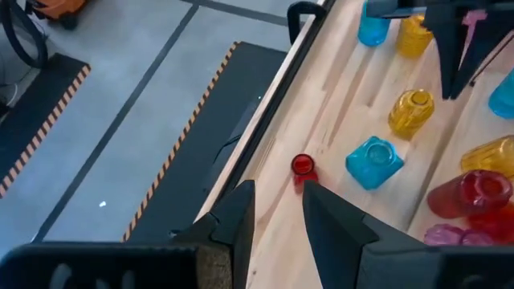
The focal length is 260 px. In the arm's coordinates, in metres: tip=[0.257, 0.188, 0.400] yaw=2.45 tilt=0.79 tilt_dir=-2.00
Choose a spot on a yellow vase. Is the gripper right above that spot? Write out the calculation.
Yellow vase: at (413, 108)
Going straight down, the gripper lands at: (321, 242)
Offset right in the picture ≈ 0.174 m
Offset up in the picture ≈ 0.202 m
Picture right, in the arm's axes = (cos(yaw), sin(yaw)) = (cos(2.45), sin(2.45)) = (-0.770, 0.638)
Picture up, in the arm's axes = (-sin(yaw), cos(yaw)) = (-0.638, -0.770)
Move = offset right × picture right + offset up × picture up = 0.174 × (-0.770, 0.638) + 0.202 × (-0.638, -0.770) = (-0.263, -0.045) m
Target = tip + move = (0.257, 0.188) + (-0.263, -0.045) = (-0.006, 0.143) m
Distance to move = √((-0.263)² + (-0.045)²) = 0.267 m
Lined up (within 0.02 m)? 0.267 ≥ 0.02, so no
